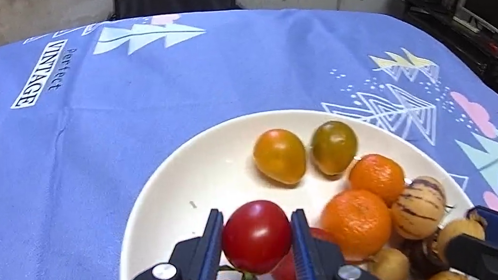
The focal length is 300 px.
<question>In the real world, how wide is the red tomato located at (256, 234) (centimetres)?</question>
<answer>about 2.9 cm</answer>
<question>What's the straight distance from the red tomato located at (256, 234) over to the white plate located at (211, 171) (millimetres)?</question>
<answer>about 113 mm</answer>
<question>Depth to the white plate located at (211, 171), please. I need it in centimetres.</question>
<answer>about 21.3 cm</answer>
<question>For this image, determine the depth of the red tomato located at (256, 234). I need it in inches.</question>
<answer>about 4.1 in</answer>
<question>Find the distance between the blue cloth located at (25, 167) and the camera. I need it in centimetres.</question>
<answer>about 20.3 cm</answer>
